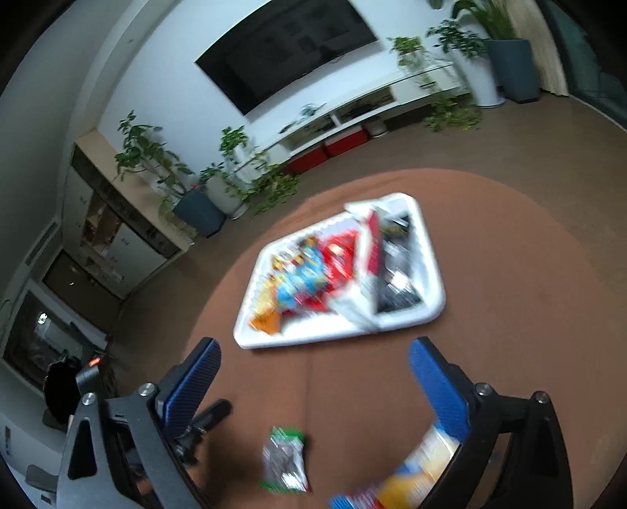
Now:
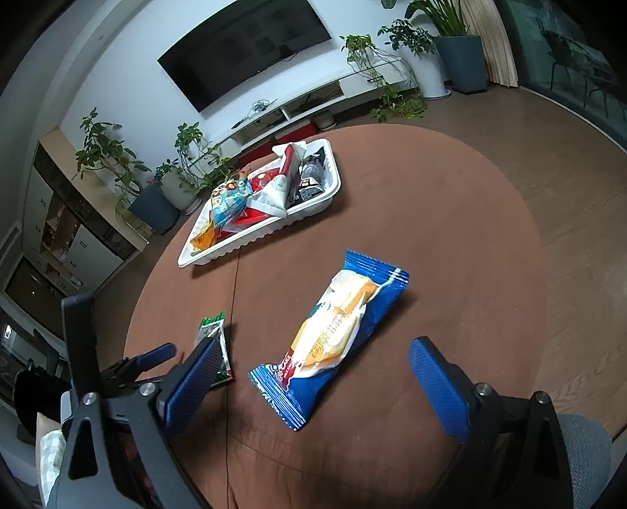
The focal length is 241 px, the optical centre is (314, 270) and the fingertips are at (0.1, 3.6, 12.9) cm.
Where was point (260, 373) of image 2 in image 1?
[342, 504]
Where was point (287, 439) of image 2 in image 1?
out of view
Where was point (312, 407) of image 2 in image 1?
out of view
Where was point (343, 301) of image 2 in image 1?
[434, 468]
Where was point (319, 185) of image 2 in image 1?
[411, 283]
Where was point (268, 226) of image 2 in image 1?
[350, 334]
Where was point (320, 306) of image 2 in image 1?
[411, 467]
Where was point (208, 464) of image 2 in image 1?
out of view
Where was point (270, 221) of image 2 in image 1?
[355, 330]
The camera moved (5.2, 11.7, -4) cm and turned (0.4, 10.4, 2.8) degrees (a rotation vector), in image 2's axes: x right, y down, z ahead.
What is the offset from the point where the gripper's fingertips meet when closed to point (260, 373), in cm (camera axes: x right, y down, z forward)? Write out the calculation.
Same point in image 1: (342, 504)
Lens distortion: too large to triangulate
Depth by eye ≈ 16.9 cm
Right of the camera ≈ -4.2 cm
Down from the camera ≈ 7.9 cm
From the fingertips = (right, down, depth) − fingertips = (-4.2, 7.9, 16.9) − (0.1, 3.6, 12.9) = (-4.3, 4.3, 4.0) cm
Would the fingertips close on that exact spot? no
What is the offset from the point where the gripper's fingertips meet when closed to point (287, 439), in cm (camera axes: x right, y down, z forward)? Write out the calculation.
Same point in image 1: out of view, so can't triangulate
Depth by eye ≈ 15.0 cm
Right of the camera ≈ -2.1 cm
Down from the camera ≈ 12.9 cm
From the fingertips = (right, down, depth) − fingertips = (-2.1, 12.9, 15.0) − (0.1, 3.6, 12.9) = (-2.2, 9.3, 2.1) cm
Would the fingertips close on that exact spot? no
